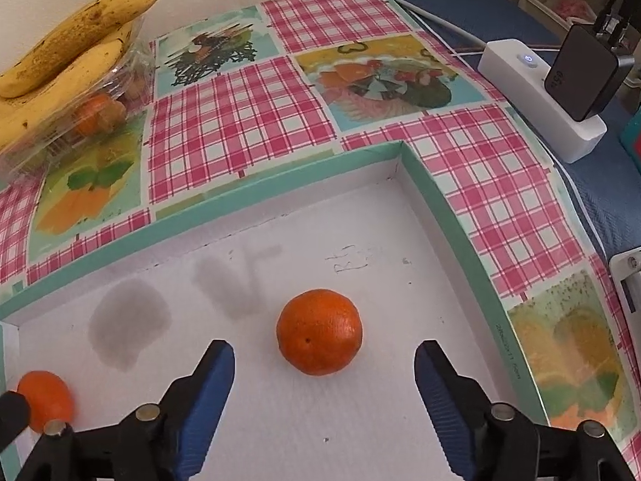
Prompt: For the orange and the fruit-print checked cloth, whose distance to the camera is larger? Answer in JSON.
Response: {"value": "fruit-print checked cloth"}

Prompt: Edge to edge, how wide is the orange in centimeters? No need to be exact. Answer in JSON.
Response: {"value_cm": 3}

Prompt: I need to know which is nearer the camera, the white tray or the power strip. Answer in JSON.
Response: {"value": "white tray"}

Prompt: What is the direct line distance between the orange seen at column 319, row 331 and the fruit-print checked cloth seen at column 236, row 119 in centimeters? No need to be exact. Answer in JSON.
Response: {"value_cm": 16}

